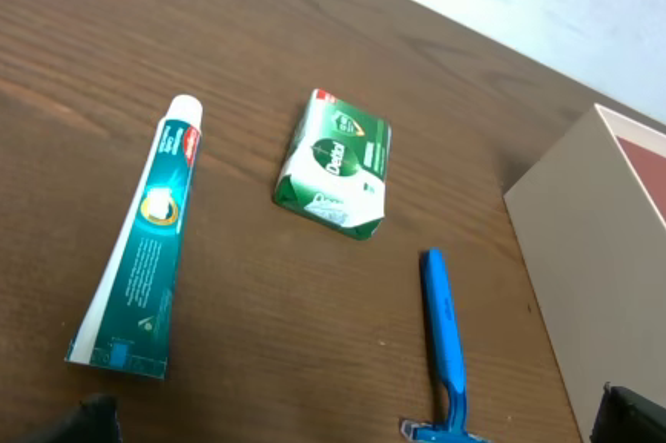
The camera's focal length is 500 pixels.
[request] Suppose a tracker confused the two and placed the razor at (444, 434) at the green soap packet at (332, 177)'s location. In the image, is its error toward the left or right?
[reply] left
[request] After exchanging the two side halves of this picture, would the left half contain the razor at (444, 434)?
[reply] yes
